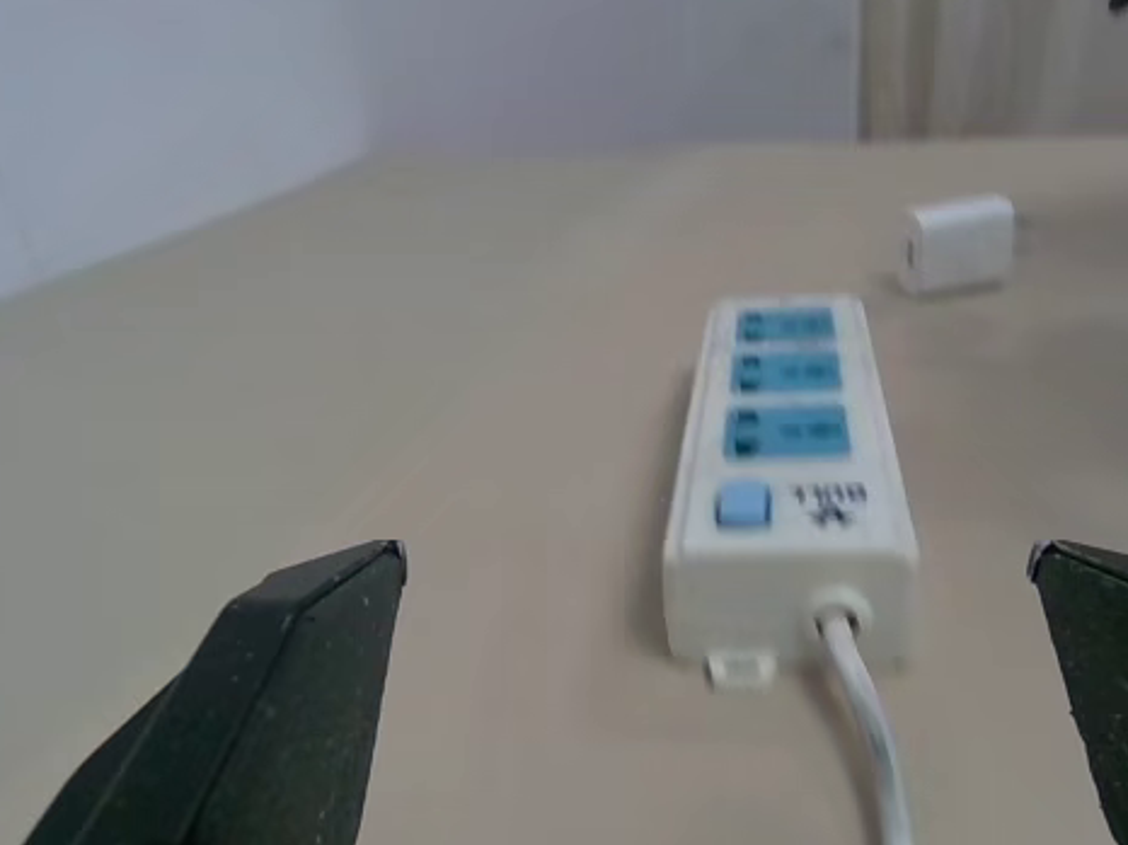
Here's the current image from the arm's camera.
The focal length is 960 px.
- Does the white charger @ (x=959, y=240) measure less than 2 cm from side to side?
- nope
